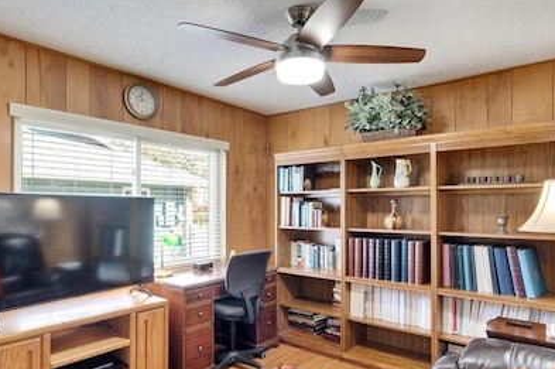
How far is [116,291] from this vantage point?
2.86 m

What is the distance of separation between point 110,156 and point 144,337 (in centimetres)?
143

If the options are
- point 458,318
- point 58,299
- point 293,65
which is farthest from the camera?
point 458,318

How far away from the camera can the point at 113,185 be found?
3.07 m

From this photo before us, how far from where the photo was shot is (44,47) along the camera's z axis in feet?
8.72

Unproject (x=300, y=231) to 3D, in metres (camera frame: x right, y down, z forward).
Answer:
(0.25, 0.51, 4.02)

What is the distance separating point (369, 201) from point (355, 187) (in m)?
0.21

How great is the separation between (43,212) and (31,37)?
113cm

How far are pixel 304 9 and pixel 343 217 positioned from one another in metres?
1.81

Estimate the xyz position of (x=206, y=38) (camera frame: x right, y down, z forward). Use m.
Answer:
(-0.44, -0.91, 2.46)

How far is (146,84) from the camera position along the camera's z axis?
10.7 feet

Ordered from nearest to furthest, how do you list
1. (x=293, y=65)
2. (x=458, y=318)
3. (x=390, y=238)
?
(x=293, y=65)
(x=458, y=318)
(x=390, y=238)

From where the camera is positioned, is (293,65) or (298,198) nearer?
(293,65)

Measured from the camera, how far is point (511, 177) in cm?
277

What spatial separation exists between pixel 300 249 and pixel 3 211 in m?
2.49

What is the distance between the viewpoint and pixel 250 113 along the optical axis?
13.8 ft

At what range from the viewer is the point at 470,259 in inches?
107

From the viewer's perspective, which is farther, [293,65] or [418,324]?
[418,324]

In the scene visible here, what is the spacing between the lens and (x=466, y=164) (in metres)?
2.99

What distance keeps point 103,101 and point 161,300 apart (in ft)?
5.18

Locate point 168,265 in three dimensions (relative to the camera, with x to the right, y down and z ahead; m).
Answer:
(-0.97, 0.73, 3.39)

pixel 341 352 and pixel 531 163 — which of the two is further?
pixel 341 352

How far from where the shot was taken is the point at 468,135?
2698 millimetres
